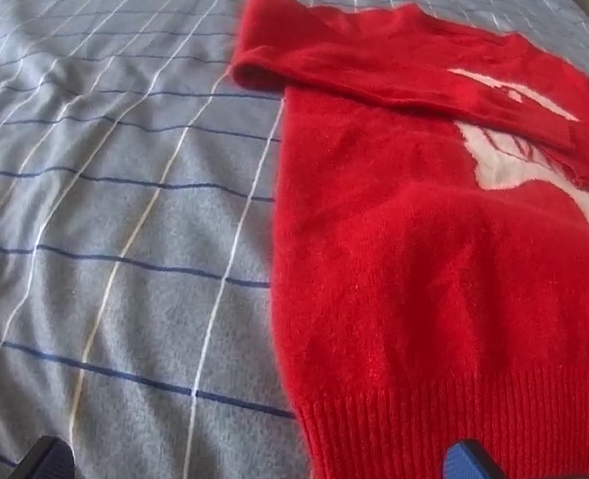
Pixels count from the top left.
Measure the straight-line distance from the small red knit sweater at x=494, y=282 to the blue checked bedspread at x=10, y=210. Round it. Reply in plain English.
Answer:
In the real scene, the small red knit sweater at x=494, y=282 and the blue checked bedspread at x=10, y=210 are separated by 0.25 meters, point to point.
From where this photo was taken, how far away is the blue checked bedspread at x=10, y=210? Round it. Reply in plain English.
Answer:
In camera coordinates, the blue checked bedspread at x=10, y=210 has a depth of 0.21 meters.
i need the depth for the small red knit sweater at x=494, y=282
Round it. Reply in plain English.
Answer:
The small red knit sweater at x=494, y=282 appears at a camera distance of 0.18 meters.
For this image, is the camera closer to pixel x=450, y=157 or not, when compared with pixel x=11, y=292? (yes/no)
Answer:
no
